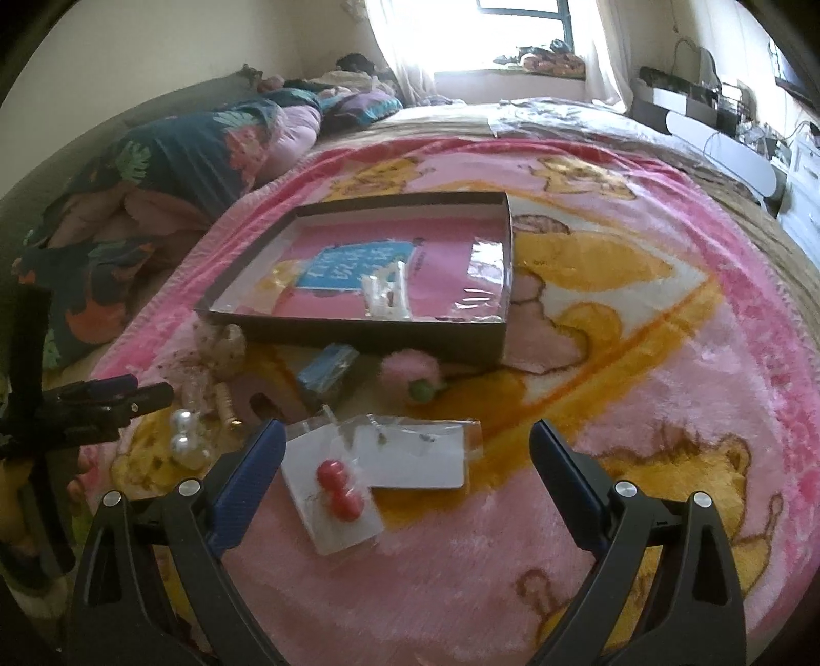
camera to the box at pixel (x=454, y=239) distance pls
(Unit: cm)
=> About 33.6 cm
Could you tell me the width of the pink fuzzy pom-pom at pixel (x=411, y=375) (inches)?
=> About 1.5 in
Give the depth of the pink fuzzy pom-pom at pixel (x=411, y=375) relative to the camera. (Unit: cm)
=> About 18.7 cm
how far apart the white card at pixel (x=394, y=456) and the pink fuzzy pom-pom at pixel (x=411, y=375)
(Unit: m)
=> About 0.049 m
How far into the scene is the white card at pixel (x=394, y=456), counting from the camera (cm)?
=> About 16.6 cm
